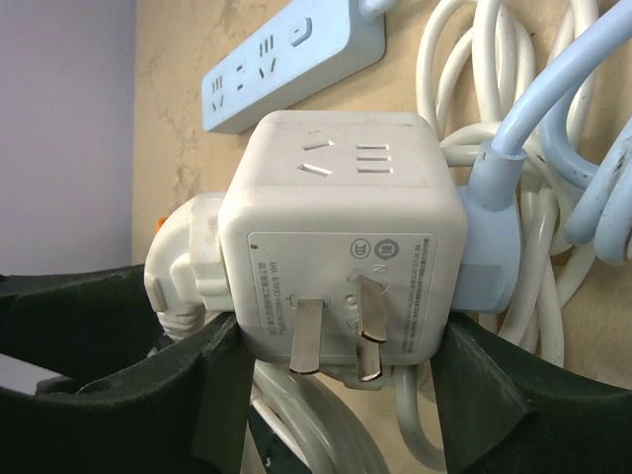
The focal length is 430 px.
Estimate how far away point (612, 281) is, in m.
0.142
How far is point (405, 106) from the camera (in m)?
0.209
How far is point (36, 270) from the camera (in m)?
0.548
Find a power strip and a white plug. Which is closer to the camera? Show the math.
Power strip: at (316, 43), depth ≈ 21.8 cm
White plug: at (340, 226), depth ≈ 9.2 cm
Depths: 9.2 < 21.8
Closer: white plug
